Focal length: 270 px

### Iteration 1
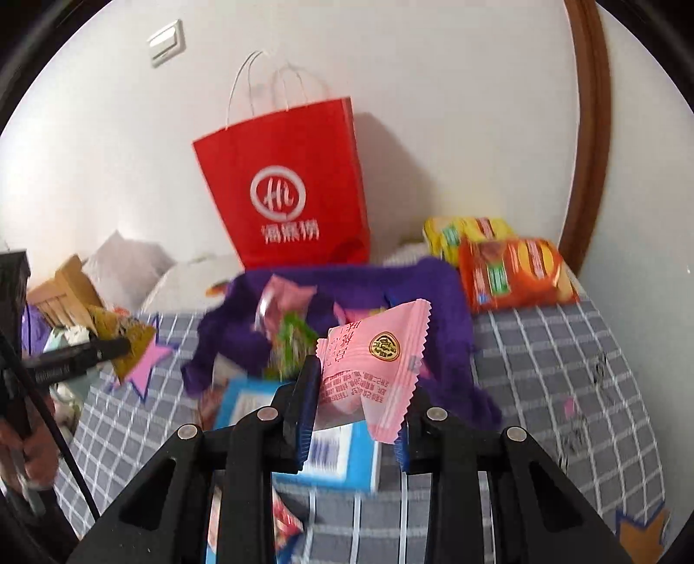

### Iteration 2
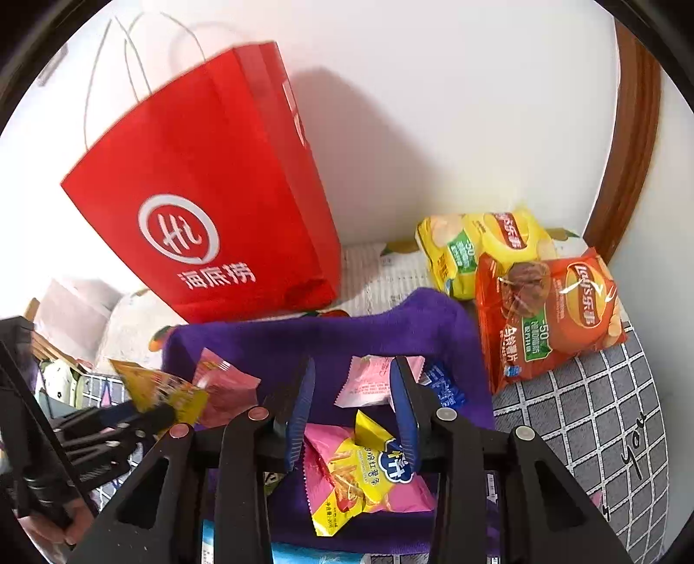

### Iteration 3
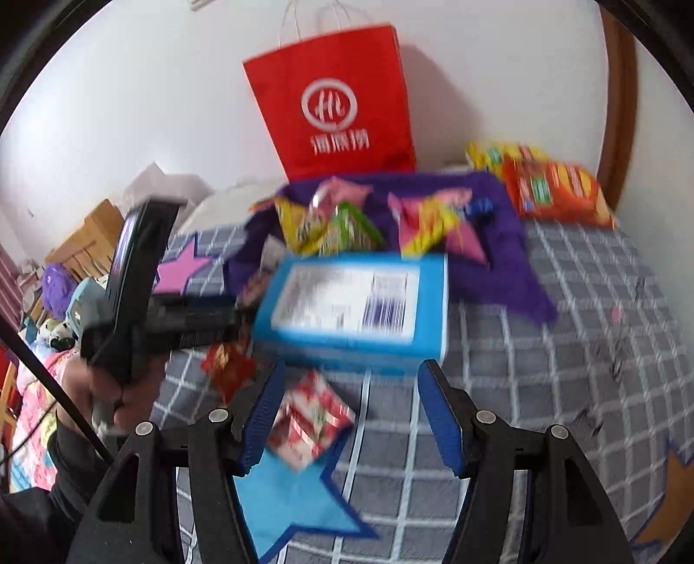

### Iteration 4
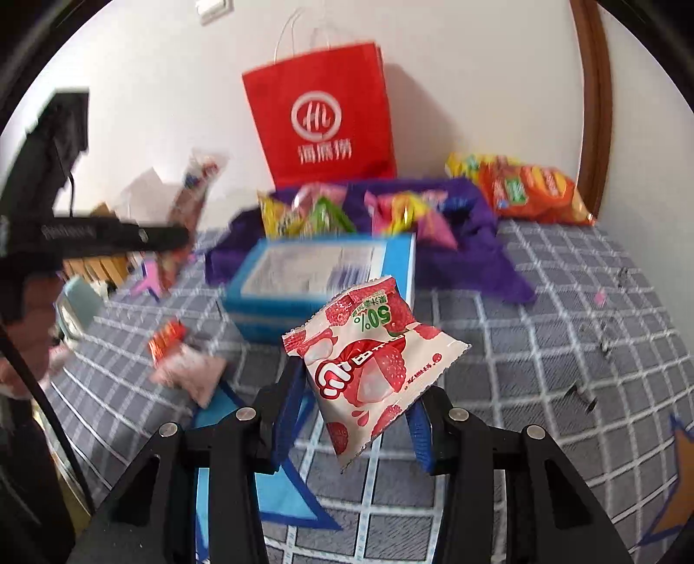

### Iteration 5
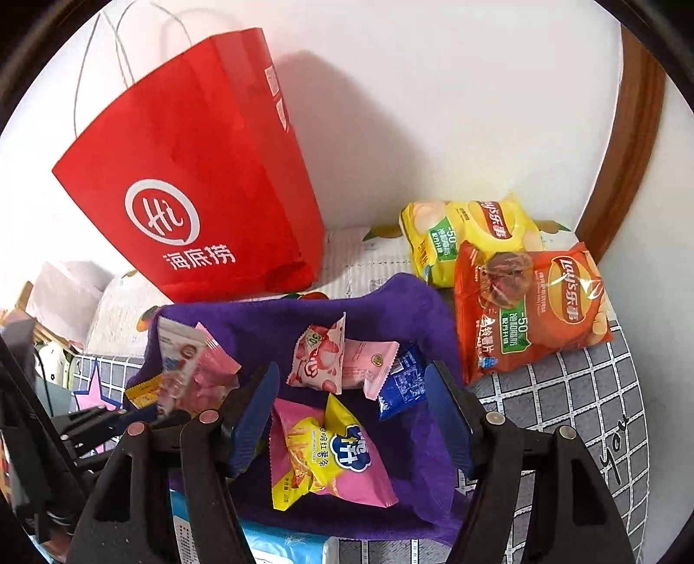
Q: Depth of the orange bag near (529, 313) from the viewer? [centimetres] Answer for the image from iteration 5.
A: approximately 19.6 cm
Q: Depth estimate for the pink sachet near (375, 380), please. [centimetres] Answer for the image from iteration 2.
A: approximately 21.8 cm
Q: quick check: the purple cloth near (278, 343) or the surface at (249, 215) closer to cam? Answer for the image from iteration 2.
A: the surface at (249, 215)
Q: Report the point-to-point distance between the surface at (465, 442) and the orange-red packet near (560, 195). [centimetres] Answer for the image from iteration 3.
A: approximately 37.9 cm
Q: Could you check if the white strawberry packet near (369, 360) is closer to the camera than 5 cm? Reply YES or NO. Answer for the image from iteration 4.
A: NO
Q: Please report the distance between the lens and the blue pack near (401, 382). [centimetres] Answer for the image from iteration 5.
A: approximately 20.3 cm
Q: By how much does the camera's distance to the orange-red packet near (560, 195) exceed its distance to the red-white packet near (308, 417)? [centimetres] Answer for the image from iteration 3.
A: approximately 7.5 cm
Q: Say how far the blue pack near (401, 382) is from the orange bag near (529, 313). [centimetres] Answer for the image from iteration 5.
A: approximately 12.8 cm
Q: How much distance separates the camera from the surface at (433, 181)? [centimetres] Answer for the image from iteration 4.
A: approximately 37.9 cm
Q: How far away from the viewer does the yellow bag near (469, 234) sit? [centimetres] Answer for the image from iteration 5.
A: approximately 25.0 cm
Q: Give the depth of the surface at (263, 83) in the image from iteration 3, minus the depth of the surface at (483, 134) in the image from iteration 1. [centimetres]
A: -7.4 cm
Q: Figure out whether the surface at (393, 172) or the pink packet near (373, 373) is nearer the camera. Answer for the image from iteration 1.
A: the pink packet near (373, 373)
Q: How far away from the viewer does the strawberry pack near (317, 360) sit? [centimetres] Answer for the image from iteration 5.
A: approximately 22.2 cm
